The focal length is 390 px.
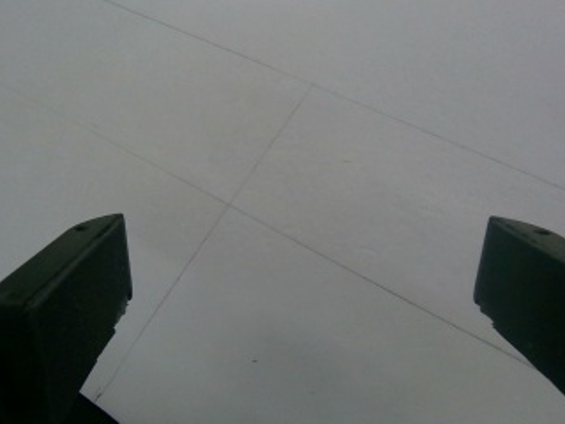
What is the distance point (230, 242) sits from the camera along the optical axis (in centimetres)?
19.3

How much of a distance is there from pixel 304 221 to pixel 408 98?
101mm

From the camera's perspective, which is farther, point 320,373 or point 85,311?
point 320,373

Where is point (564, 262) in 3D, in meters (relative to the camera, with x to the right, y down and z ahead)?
(0.053, 0.009, 0.074)

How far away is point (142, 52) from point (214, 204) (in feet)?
0.403

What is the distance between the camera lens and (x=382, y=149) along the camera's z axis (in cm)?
21.5

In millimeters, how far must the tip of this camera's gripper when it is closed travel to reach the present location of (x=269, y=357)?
83

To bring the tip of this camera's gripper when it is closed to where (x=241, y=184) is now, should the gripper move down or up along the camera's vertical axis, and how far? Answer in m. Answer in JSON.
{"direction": "up", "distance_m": 0.021}

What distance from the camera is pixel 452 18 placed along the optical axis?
0.255 metres

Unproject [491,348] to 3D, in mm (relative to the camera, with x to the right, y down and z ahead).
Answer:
(92, 61, 173)

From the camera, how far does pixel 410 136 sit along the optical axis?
21.8 cm

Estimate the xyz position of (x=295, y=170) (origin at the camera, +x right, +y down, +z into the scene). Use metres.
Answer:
(0.007, -0.023, 0.210)

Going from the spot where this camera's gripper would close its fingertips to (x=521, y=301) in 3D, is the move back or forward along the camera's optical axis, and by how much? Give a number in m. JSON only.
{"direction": "back", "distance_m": 0.028}

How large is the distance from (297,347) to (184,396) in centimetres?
5.4

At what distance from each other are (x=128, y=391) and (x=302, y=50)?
0.703 ft

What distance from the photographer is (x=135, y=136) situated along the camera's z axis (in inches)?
8.63

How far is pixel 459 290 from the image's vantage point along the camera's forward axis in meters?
0.183

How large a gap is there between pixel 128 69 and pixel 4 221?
0.116 m

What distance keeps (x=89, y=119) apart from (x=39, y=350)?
0.660 feet

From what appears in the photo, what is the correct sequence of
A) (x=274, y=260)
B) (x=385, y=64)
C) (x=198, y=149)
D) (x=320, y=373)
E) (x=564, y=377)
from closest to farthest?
(x=564, y=377)
(x=320, y=373)
(x=274, y=260)
(x=198, y=149)
(x=385, y=64)

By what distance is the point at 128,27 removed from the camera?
10.03 inches

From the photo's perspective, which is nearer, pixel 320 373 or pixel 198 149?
pixel 320 373

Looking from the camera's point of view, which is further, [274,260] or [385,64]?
[385,64]

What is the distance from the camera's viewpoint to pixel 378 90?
23.1 centimetres

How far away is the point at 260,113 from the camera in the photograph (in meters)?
0.225

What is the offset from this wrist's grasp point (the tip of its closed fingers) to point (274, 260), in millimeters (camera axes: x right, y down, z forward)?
(-8, 18, 77)

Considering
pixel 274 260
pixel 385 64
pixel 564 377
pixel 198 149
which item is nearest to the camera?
pixel 564 377
